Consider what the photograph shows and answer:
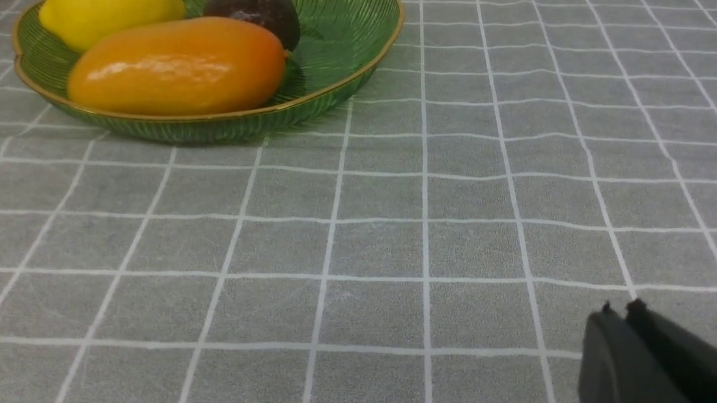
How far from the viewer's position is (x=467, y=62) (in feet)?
1.42

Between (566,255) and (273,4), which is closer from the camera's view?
(566,255)

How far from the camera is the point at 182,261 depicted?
0.29m

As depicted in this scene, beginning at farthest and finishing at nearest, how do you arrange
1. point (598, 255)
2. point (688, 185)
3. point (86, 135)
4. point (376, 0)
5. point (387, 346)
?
1. point (376, 0)
2. point (86, 135)
3. point (688, 185)
4. point (598, 255)
5. point (387, 346)

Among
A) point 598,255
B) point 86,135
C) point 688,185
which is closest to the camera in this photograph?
point 598,255

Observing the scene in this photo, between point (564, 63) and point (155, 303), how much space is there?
1.059ft

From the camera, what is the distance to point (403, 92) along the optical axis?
404mm

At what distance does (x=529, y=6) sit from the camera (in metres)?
0.51

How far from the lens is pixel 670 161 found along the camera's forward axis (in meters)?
0.34

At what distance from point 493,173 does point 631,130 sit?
0.326 ft

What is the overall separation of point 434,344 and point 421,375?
0.02m

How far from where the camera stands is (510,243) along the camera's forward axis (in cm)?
29.2

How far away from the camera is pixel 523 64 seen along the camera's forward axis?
0.43m

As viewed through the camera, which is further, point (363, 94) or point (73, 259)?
point (363, 94)

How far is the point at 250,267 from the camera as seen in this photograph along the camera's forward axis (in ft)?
0.94

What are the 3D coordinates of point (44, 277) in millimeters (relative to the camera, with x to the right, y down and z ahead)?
(-147, 36, 287)

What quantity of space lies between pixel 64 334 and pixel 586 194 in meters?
0.26

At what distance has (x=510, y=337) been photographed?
249 mm

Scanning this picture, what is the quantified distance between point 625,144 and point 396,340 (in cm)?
19.8

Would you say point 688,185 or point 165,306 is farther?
point 688,185

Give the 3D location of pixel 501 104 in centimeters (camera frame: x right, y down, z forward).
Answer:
(9.5, -6.5, 38.9)

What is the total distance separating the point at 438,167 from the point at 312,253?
3.75 inches

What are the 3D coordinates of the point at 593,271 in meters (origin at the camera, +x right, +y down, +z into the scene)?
(0.112, 0.033, 0.275)
